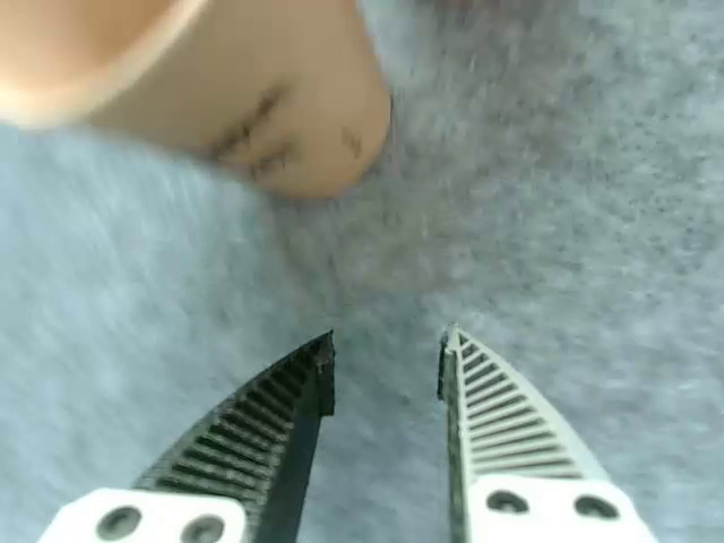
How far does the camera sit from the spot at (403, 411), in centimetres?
The camera is 13.9 centimetres from the spot at (403, 411).
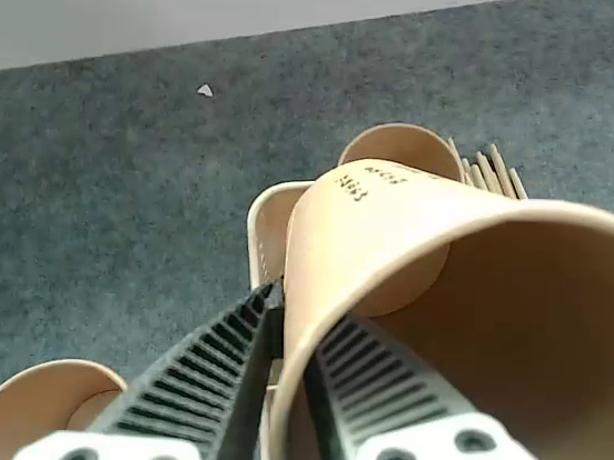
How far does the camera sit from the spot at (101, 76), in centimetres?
The camera is 39.9 centimetres from the spot at (101, 76).
